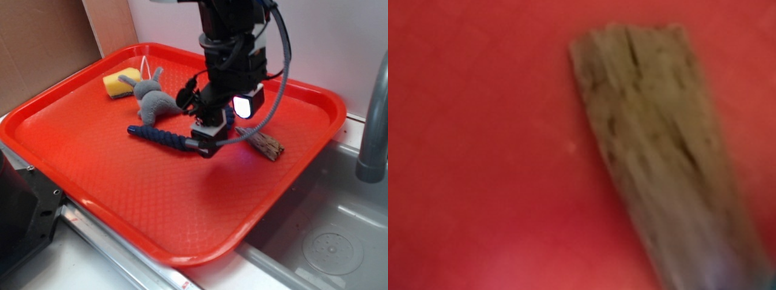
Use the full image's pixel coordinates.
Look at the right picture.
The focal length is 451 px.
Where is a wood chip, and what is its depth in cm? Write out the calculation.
Position in the image: (662, 174)
Edges: (630, 218), (737, 181)
Span in the image = √((737 − 630)² + (218 − 181)²) = 113 px
Real span ≈ 2.0 cm
Depth = focal length × real span / span in the image = 451 × 2.0 / 113 = 8.0 cm
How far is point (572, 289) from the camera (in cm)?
8.6
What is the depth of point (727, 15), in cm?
9.1
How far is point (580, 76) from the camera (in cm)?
8.3
